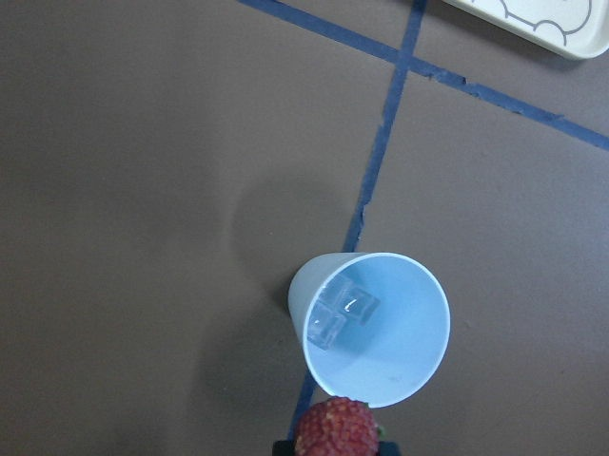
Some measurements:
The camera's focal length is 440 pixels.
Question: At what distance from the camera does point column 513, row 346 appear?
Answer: It's 0.338 meters away.

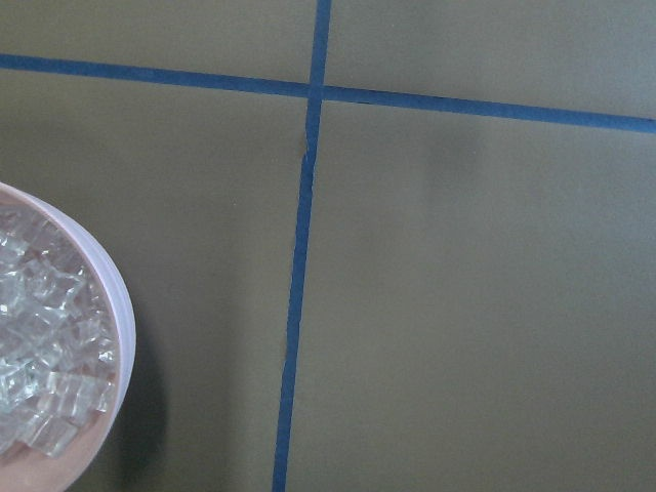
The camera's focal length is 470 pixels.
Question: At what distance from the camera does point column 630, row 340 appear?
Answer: It's 0.359 meters away.

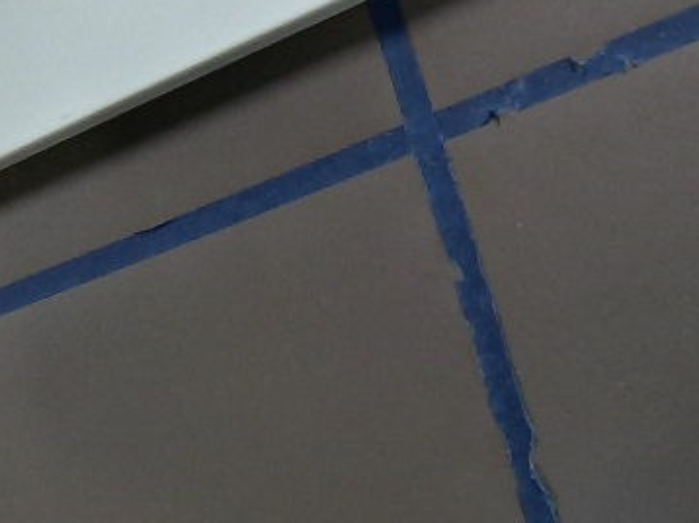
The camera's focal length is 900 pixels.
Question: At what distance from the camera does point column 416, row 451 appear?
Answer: It's 0.263 meters away.

